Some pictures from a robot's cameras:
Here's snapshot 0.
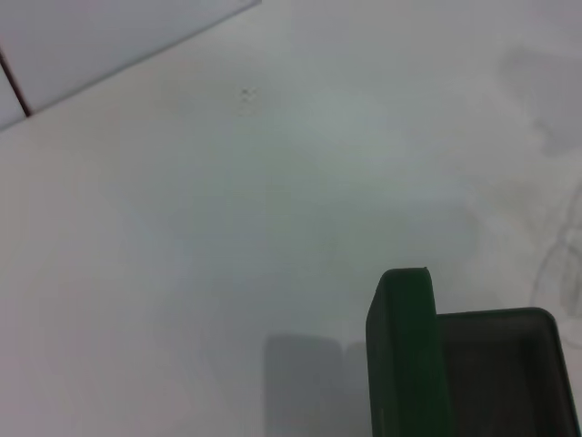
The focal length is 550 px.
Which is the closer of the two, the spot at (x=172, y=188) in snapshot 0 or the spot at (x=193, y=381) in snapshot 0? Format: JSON {"result": "spot at (x=193, y=381) in snapshot 0"}
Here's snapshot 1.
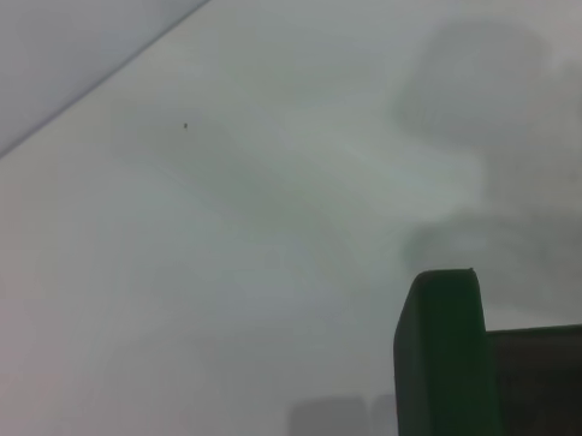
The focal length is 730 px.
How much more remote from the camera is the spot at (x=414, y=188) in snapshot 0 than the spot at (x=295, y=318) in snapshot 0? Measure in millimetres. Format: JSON {"result_mm": 54}
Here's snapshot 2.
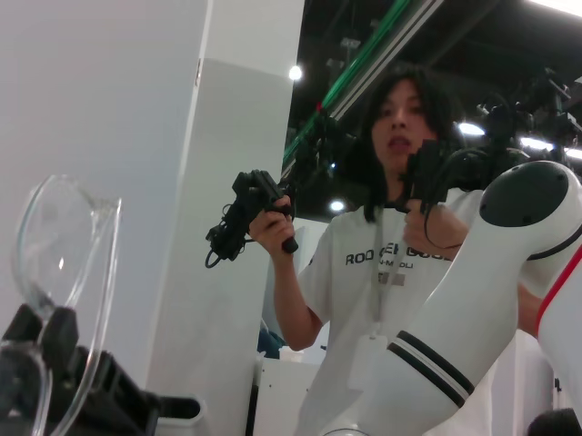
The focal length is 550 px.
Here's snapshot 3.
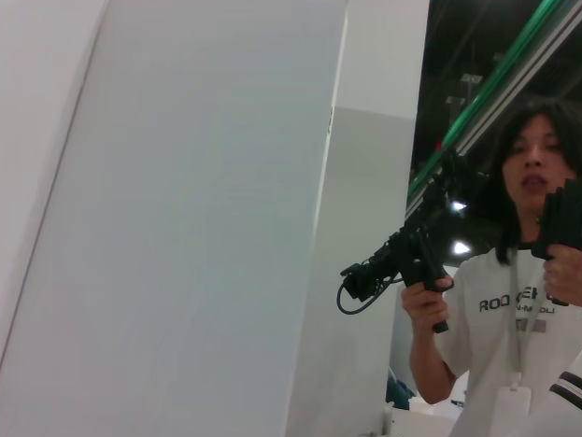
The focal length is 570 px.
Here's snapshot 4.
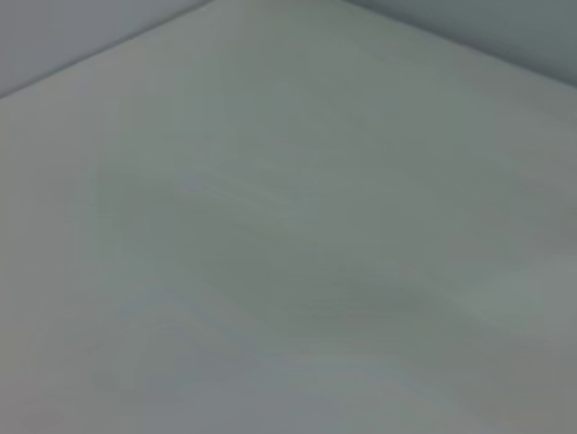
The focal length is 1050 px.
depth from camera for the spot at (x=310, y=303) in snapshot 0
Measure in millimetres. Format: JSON {"result_mm": 322}
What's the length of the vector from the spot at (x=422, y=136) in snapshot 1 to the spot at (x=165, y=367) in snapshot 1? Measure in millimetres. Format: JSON {"result_mm": 186}
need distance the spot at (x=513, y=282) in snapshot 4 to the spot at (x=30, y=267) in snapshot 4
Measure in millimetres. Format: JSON {"result_mm": 227}
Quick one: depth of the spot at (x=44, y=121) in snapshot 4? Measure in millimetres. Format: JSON {"result_mm": 518}
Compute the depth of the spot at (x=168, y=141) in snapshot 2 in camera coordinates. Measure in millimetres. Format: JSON {"result_mm": 792}
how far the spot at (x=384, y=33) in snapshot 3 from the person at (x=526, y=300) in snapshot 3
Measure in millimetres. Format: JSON {"result_mm": 1548}
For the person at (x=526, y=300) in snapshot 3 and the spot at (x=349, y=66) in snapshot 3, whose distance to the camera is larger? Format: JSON {"result": "spot at (x=349, y=66) in snapshot 3"}
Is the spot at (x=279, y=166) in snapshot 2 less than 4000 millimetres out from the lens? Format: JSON {"result": true}
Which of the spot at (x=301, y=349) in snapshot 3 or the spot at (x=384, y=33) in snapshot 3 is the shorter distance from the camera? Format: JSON {"result": "spot at (x=301, y=349) in snapshot 3"}
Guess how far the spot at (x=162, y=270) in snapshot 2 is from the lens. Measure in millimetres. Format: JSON {"result_mm": 762}
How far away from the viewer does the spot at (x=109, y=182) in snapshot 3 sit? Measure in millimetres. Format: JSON {"result_mm": 823}
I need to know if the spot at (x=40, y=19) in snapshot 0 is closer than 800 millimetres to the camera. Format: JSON {"result": true}
